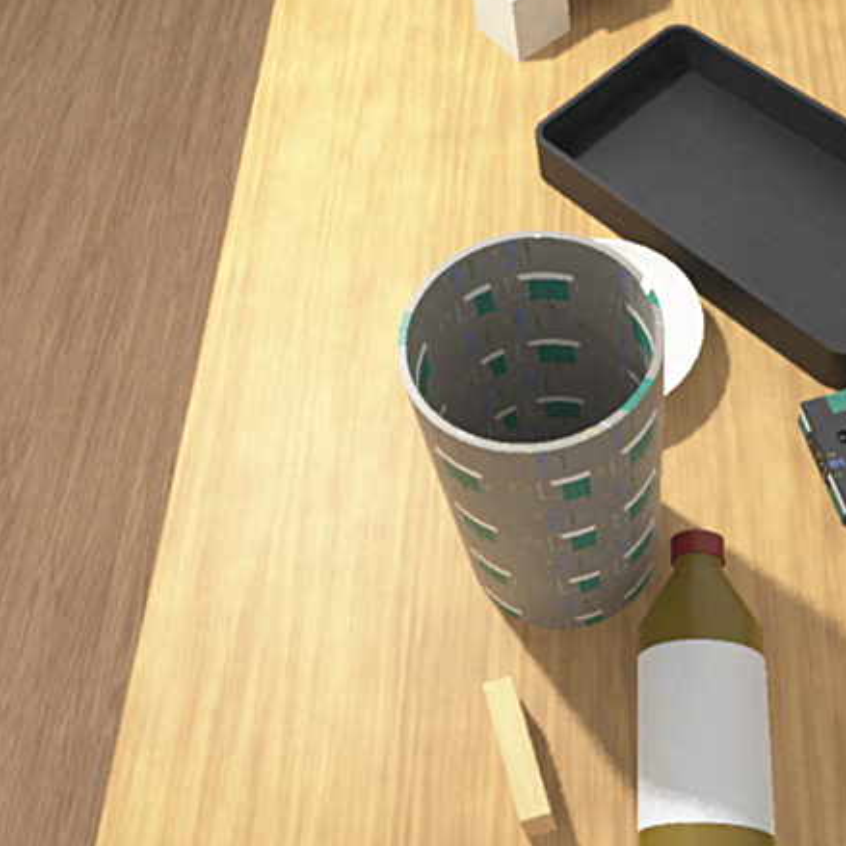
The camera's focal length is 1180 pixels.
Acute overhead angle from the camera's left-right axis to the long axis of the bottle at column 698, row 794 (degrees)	84°
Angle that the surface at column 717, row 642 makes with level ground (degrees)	14°
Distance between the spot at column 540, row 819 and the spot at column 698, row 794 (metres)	0.085 meters
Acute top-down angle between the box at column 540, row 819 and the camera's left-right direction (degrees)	77°
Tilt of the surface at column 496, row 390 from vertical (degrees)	1°
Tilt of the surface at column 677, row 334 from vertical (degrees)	49°
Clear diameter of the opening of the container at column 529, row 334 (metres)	0.112 meters
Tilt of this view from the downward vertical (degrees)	32°
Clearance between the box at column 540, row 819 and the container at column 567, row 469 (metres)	0.041 meters
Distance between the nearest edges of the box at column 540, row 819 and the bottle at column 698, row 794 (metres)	0.042 meters
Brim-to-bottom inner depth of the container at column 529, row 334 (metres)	0.210 meters
